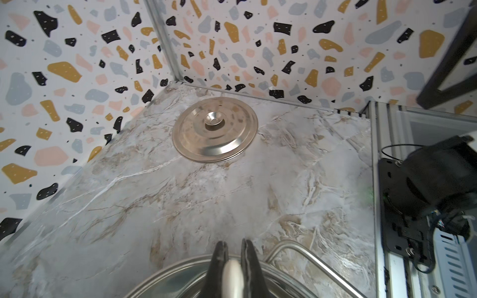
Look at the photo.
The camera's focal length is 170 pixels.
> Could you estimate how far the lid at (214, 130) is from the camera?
It's roughly 0.479 m from the lens.
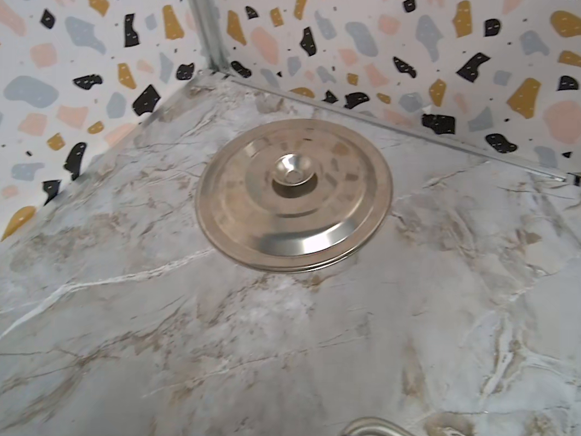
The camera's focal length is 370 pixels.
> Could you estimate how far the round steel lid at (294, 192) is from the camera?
It's roughly 0.466 m from the lens.
